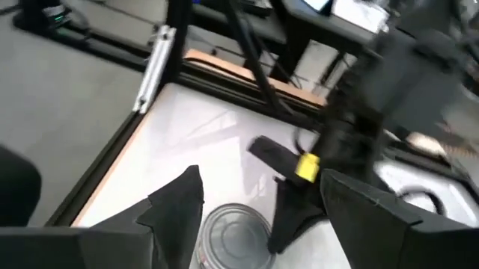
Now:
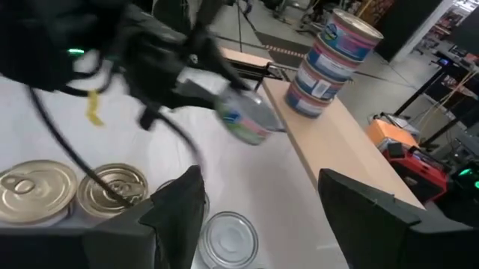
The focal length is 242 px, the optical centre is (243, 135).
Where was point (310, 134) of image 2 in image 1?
out of view
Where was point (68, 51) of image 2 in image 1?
moved
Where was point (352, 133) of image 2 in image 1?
out of view
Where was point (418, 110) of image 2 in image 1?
out of view
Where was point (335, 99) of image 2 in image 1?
out of view
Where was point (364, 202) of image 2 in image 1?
on the gripper
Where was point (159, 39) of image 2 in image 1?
moved
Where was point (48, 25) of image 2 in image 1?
moved
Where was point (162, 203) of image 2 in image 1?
on the gripper
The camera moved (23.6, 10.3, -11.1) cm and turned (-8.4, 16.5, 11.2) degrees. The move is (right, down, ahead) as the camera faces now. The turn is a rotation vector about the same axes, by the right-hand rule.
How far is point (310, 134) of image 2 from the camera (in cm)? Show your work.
In image 1: out of view, so can't triangulate
Depth ≈ 41.6 cm
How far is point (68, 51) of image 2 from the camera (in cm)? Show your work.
In image 1: it moved, so can't triangulate
Depth ≈ 17.6 cm
